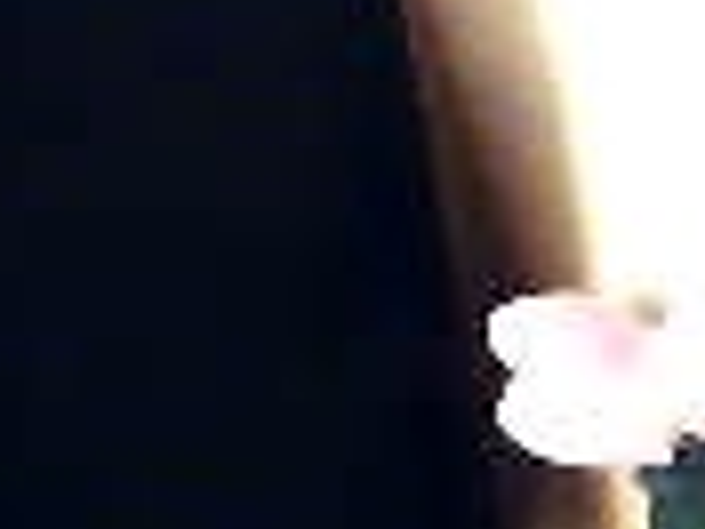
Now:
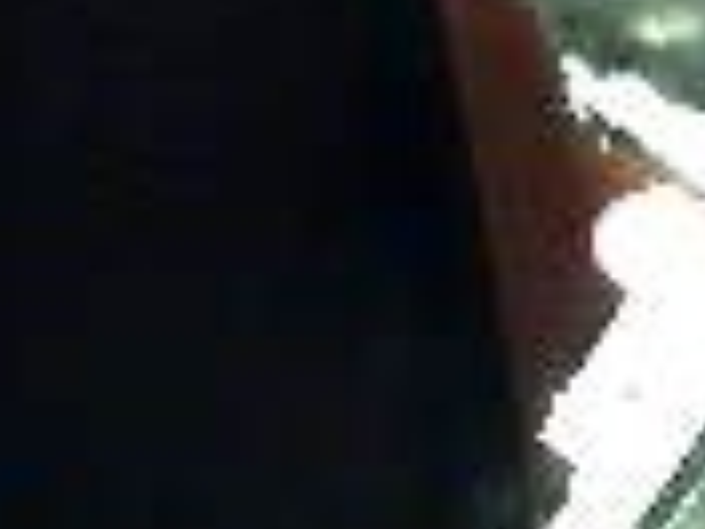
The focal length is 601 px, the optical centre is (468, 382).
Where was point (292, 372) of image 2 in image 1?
[348, 447]
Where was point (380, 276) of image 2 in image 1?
[401, 387]
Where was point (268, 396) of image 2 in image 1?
[334, 462]
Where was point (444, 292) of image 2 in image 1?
[443, 397]
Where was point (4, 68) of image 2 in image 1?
[193, 266]
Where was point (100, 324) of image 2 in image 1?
[245, 414]
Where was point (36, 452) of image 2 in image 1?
[209, 485]
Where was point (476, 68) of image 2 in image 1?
[463, 244]
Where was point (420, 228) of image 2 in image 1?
[427, 355]
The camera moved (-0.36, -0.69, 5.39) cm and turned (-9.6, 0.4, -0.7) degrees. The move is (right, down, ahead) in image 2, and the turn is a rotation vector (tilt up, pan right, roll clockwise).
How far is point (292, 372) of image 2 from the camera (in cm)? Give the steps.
In image 1: (348, 447)
Lens distortion: small
With the camera's turn undone = (348, 447) rotated by (9.6, -0.4, 0.7) degrees = (344, 345)
Disparity in x = 344 - 292 = 52 px
Pixels from centre = 344 - 468 = -124 px
Depth = (focal length * move right - pixels from centre * move ahead) / disparity = (601 * (-0.36) - (-124) * 5.39) / 52 = (-216.36 - (-668.36)) / 52 = 452 / 52 = 8.7 cm
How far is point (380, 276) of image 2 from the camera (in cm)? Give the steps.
In image 1: (401, 387)
Lens distortion: small
With the camera's turn undone = (401, 387) rotated by (9.6, -0.4, 0.7) degrees = (396, 285)
Disparity in x = 396 - 380 = 16 px
Pixels from centre = 396 - 468 = -72 px
Depth = (focal length * move right - pixels from centre * move ahead) / disparity = (601 * (-0.36) - (-72) * 5.39) / 16 = (-216.36 - (-388.08)) / 16 = 171.72 / 16 = 10.7 cm
